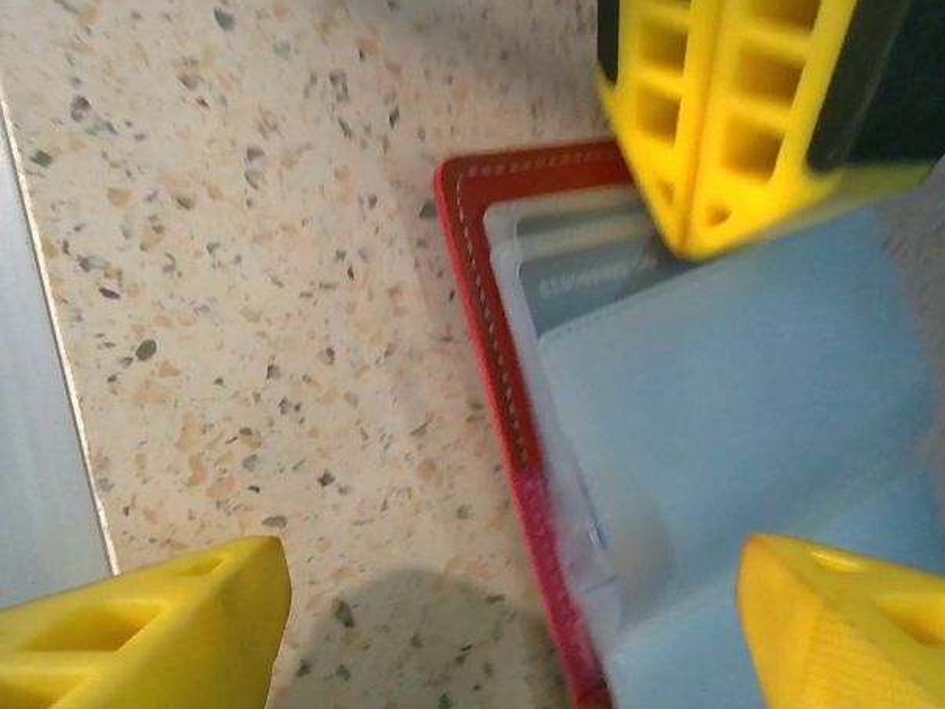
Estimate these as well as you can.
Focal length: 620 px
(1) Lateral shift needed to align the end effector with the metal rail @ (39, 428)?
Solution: Left 7.0 cm.
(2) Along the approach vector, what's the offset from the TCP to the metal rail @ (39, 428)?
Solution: 0.6 cm.
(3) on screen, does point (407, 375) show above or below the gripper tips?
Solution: Above.
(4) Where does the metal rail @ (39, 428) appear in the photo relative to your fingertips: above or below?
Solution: Above.
